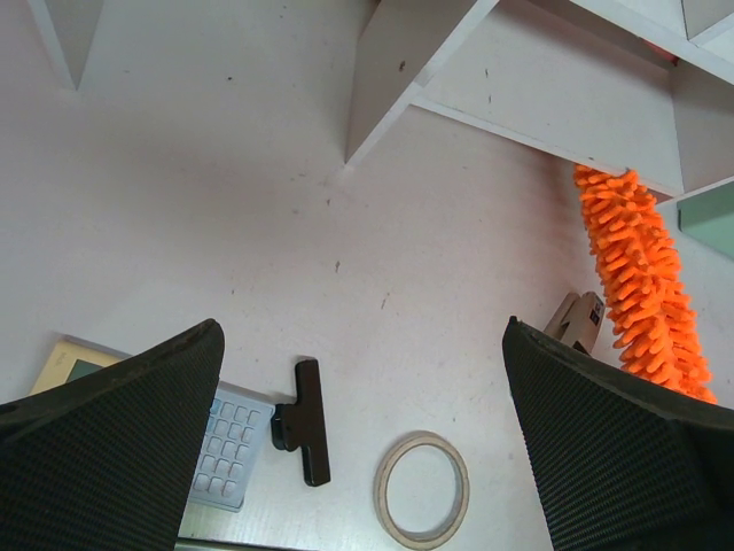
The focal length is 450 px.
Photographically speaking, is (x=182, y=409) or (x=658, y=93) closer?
(x=182, y=409)

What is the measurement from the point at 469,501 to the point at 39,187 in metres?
0.45

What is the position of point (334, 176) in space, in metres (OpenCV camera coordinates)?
(-0.032, -0.096, 0.438)

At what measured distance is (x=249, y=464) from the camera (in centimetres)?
33.8

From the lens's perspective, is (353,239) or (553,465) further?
(353,239)

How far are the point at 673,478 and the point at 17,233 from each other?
403 millimetres

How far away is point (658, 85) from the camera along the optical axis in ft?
1.56

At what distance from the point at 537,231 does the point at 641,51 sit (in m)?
0.22

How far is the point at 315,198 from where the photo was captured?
0.43m

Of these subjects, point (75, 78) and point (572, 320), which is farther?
point (572, 320)

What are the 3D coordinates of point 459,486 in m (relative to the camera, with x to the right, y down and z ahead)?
(0.084, 0.193, 0.411)

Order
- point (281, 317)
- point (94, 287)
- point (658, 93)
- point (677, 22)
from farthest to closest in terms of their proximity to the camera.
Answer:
point (658, 93) > point (281, 317) > point (94, 287) > point (677, 22)

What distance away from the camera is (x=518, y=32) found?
0.40 m

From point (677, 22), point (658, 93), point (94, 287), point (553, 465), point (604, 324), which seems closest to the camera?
point (553, 465)

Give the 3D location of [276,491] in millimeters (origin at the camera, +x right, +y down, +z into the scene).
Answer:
(-72, 172, 355)

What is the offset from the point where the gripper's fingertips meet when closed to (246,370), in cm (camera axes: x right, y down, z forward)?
(-9.7, 6.0, 21.8)

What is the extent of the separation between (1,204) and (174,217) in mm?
117

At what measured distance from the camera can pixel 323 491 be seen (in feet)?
1.21

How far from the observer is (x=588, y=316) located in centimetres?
47.1

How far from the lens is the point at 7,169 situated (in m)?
0.33

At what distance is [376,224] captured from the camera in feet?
1.46

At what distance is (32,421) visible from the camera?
0.07 m

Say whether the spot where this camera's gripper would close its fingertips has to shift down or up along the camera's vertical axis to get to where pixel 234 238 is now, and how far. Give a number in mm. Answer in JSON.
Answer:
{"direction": "up", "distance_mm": 50}

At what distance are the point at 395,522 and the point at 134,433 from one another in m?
0.35

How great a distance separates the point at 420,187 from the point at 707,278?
46.5 centimetres

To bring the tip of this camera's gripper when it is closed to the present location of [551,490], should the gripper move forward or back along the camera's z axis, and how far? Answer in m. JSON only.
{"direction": "back", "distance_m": 0.039}

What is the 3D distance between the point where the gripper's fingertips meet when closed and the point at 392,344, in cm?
27.9
